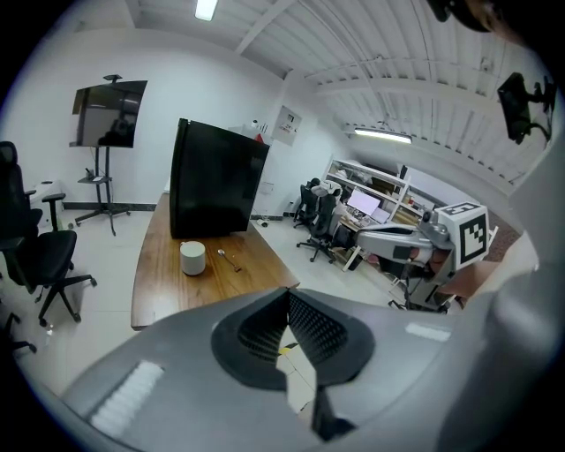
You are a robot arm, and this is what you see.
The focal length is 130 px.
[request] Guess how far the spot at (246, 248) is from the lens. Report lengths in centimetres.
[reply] The range from the camera to the spot at (246, 248) is 63.5 centimetres.
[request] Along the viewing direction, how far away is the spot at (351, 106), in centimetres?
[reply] Along the camera's viewing axis, the spot at (351, 106) is 202.3 centimetres out.
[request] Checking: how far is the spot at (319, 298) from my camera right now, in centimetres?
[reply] Looking through the camera, the spot at (319, 298) is about 8.7 centimetres away.
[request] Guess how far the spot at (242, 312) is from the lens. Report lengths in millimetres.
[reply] From where the picture was taken, the spot at (242, 312) is about 69 millimetres away.
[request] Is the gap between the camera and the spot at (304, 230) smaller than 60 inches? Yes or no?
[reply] No
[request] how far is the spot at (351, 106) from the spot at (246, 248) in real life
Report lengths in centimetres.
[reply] Between the spot at (246, 248) and the spot at (351, 106), the distance is 327.2 centimetres.
